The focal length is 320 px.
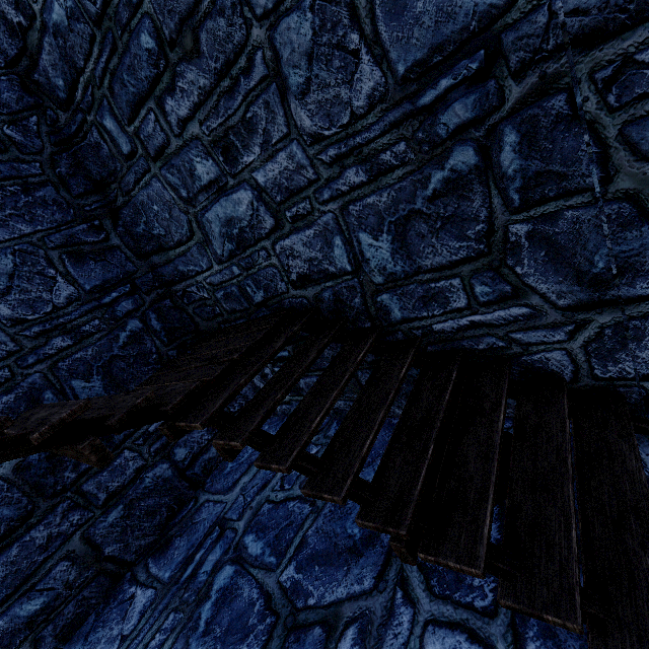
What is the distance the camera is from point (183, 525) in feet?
13.3

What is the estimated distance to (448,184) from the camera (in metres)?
2.30

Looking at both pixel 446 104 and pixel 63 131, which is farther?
pixel 63 131

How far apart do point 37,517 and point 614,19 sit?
581cm

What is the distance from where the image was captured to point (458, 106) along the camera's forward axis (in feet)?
6.70

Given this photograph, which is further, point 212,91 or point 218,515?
point 218,515

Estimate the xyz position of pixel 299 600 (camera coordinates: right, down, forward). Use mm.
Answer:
(-196, 2185, 2566)

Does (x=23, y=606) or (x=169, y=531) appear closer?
(x=23, y=606)

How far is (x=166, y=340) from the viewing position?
4598 millimetres

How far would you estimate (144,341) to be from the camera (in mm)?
4375

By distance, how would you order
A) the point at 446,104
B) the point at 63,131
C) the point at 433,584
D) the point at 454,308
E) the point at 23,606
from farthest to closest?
the point at 63,131 → the point at 23,606 → the point at 454,308 → the point at 433,584 → the point at 446,104

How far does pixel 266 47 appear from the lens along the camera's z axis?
240 centimetres

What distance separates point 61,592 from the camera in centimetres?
335

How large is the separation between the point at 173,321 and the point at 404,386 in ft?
10.9

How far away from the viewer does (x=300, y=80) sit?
2410mm

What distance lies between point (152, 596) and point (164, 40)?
5.24 m

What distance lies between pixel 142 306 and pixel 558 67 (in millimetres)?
4749

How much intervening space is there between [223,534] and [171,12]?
194 inches

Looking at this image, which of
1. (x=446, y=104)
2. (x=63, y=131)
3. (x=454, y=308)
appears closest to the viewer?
(x=446, y=104)

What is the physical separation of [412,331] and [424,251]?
2.65ft

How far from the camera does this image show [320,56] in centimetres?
226

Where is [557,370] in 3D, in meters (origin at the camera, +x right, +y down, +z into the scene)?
(1.89, 0.37, 2.63)

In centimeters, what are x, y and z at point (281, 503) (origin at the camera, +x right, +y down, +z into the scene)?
(-47, 197, 357)
